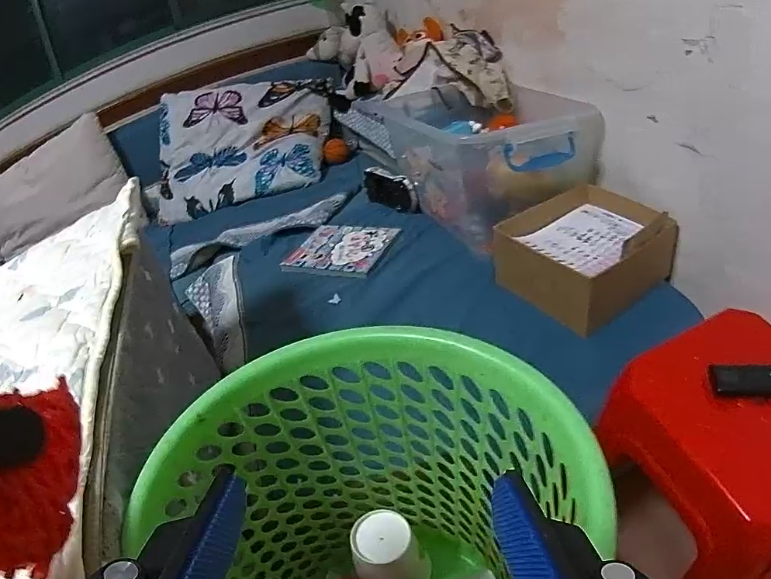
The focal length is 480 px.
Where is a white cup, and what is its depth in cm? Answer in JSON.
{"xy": [387, 553], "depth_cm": 36.9}
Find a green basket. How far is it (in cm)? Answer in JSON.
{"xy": [335, 428], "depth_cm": 36.7}
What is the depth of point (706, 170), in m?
0.553
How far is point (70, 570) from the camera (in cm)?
18.8
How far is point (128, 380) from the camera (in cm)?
34.0
